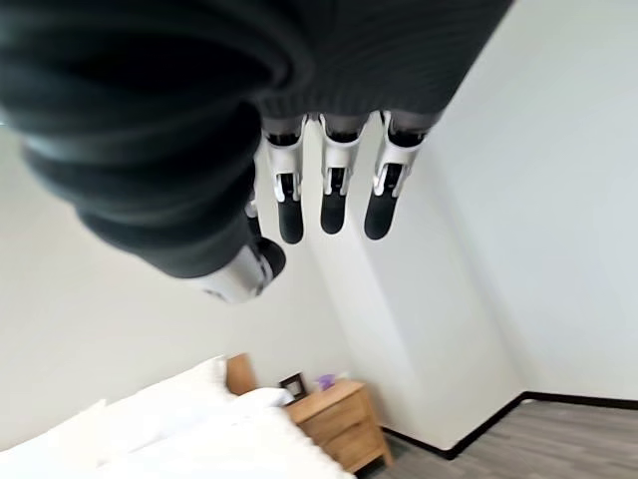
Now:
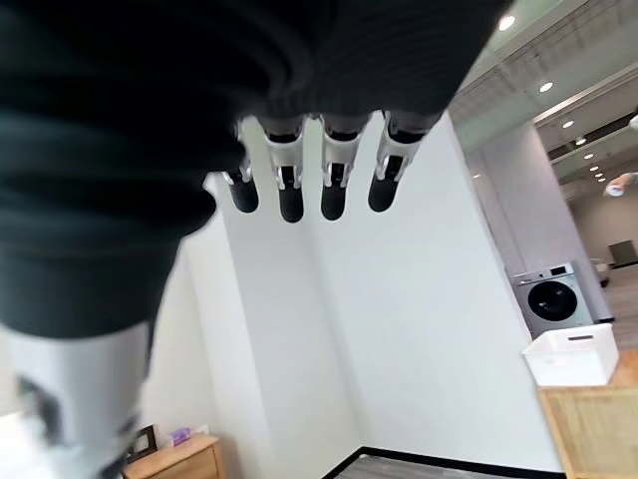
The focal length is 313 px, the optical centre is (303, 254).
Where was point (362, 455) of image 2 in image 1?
[526, 400]
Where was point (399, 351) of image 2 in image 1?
[570, 281]
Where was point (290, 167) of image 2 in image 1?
on the gripper
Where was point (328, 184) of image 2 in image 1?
moved
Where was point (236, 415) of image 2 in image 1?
[376, 362]
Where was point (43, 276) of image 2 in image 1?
on the gripper
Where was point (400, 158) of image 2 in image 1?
on the gripper
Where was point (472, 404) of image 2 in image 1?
out of view
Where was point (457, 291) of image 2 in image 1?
out of view
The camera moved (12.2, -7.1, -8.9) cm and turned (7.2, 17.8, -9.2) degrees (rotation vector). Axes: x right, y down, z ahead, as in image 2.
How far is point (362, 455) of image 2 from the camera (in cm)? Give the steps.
Same point in image 1: (526, 400)
Lens distortion: small
Corrected for the turn = (526, 400) rotated by (-7.2, -17.8, 9.2) degrees = (387, 450)
Disparity in x = 387 - 362 = 25 px
Pixels from centre = 387 - 303 = 84 px
Depth = (focal length · move right - pixels from centre · move ahead) / disparity = (313 · 12.2 - 84 · (-8.9)) / 25 = (3818.6 - (-747.6)) / 25 = 4566.2 / 25 = 182.6 cm
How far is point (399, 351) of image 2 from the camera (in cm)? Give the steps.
Same point in image 1: (570, 281)
Lens distortion: small
Corrected for the turn = (570, 281) rotated by (-7.2, -17.8, 9.2) degrees = (429, 342)
Disparity in x = 429 - 399 = 30 px
Pixels from centre = 429 - 303 = 126 px
Depth = (focal length · move right - pixels from centre · move ahead) / disparity = (313 · 12.2 - 126 · (-8.9)) / 30 = (3818.6 - (-1121.4)) / 30 = 4940 / 30 = 164.7 cm
